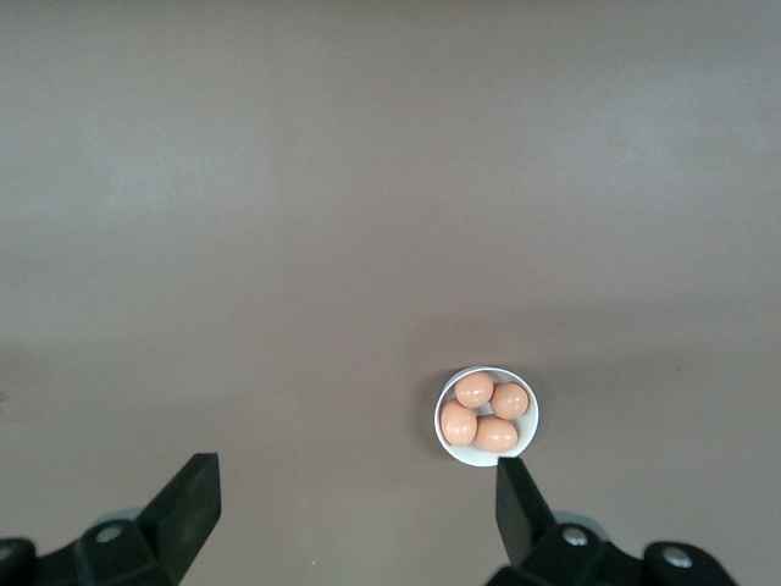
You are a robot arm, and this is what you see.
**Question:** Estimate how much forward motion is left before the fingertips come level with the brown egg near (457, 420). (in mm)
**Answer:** roughly 357 mm

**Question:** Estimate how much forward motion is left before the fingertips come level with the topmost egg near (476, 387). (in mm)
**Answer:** roughly 353 mm

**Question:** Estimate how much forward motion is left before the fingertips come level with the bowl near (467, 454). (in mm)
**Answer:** roughly 360 mm

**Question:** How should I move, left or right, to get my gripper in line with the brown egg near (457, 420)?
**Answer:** right

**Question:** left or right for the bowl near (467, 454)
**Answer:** right

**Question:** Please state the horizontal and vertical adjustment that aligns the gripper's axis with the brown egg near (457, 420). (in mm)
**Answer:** right: 86 mm, then down: 124 mm

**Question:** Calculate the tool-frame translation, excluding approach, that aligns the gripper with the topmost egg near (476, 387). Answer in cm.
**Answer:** right: 10.7 cm, then down: 8.5 cm

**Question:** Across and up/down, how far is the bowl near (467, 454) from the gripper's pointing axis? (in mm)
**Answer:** right: 100 mm, then down: 167 mm

